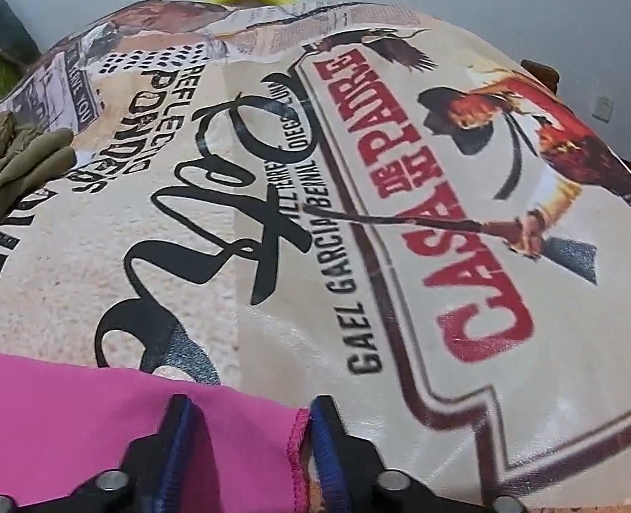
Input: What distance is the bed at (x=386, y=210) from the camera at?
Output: 19.1 cm
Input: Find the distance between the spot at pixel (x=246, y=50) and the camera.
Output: 34.6 cm
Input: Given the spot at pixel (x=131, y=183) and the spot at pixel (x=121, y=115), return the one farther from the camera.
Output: The spot at pixel (x=121, y=115)
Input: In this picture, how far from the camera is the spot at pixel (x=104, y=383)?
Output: 11.6 cm
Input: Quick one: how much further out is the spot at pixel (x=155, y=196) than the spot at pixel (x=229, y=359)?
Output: 6.5 cm
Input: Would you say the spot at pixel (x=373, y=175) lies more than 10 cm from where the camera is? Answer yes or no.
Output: Yes
